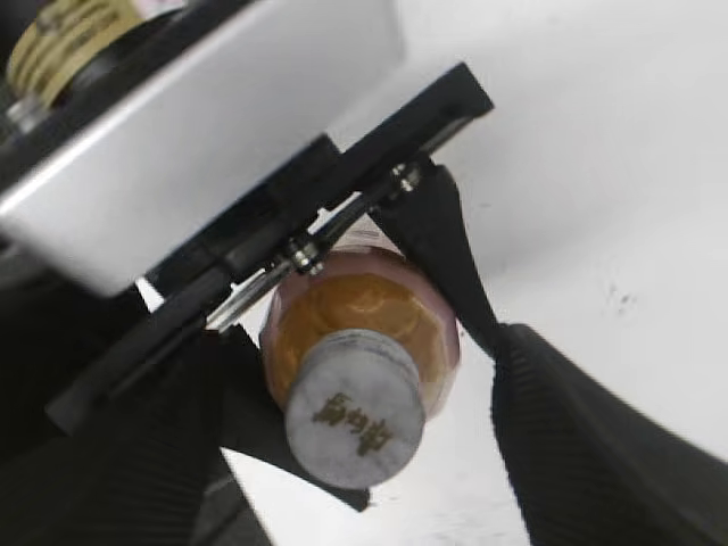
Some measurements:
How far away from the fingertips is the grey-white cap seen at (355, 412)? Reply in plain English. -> Right now, the grey-white cap seen at (355, 412) is 0.4 inches from the gripper tips.
